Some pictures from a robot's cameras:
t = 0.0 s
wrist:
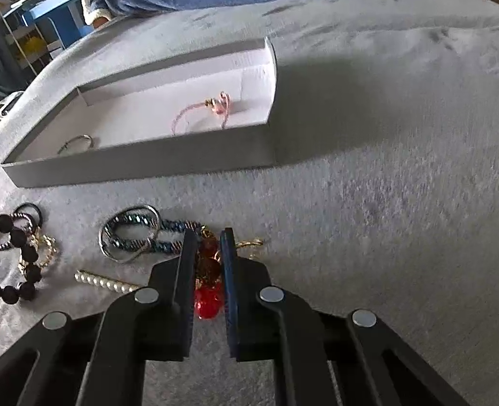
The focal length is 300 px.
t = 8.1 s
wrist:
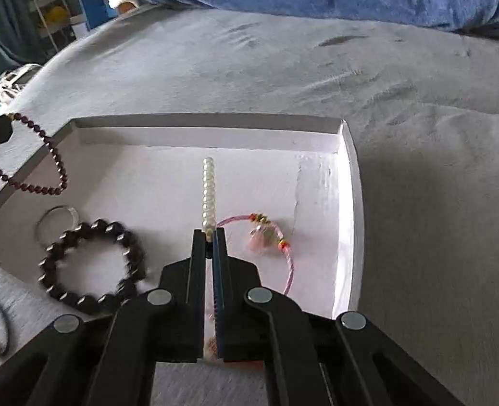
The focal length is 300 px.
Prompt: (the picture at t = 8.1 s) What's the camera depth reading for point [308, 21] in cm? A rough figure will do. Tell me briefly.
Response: Its depth is about 60cm.

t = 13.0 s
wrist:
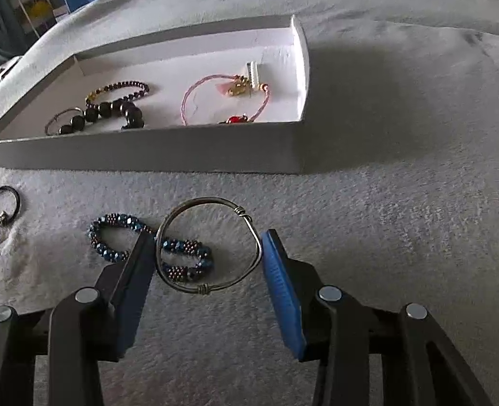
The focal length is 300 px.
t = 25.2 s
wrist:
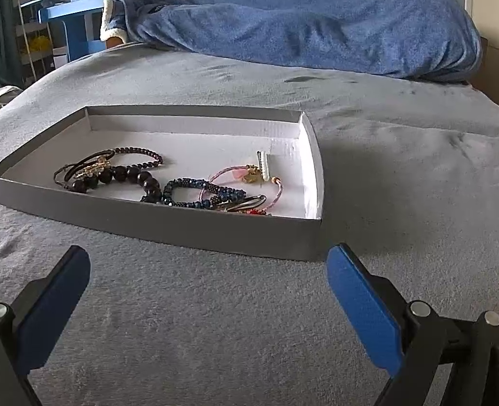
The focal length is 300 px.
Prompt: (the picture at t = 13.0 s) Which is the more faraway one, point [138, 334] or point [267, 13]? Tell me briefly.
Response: Point [267, 13] sits farther back.

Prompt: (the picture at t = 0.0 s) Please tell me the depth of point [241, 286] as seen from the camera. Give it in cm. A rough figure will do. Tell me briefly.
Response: Point [241, 286] sits about 9cm away.

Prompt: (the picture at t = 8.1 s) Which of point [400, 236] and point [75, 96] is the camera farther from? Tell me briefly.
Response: Point [75, 96] sits farther back.

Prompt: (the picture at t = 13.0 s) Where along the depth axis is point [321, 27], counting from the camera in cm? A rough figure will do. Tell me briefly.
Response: 33cm or so.

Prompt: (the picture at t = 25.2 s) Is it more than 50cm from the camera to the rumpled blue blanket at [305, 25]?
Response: yep

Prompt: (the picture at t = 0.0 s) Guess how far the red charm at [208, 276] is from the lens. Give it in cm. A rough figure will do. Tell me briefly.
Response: It's roughly 12cm from the lens.

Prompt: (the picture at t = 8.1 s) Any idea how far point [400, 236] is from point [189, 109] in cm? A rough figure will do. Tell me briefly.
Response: It's about 27cm.

